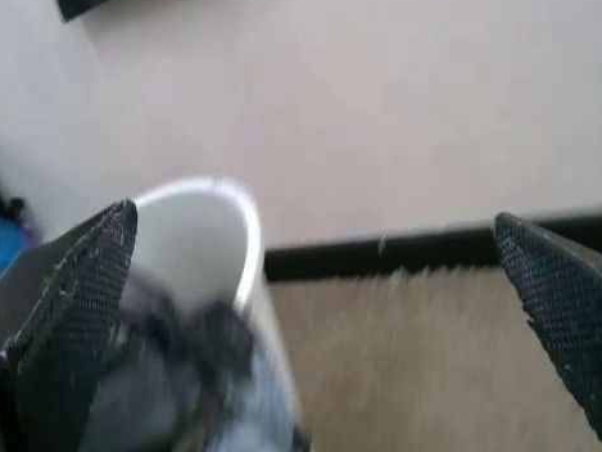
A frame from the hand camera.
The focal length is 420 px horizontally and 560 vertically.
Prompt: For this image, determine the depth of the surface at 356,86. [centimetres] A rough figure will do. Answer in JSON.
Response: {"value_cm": 52}

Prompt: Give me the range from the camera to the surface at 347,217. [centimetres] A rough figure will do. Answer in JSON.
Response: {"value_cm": 63}

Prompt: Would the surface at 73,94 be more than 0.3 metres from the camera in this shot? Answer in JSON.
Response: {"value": true}

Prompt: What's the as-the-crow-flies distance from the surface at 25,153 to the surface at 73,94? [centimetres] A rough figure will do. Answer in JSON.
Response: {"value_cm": 20}

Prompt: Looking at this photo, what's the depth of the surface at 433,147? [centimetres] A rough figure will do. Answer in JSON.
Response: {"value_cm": 54}

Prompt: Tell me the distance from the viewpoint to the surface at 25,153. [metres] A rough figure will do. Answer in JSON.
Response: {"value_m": 0.75}

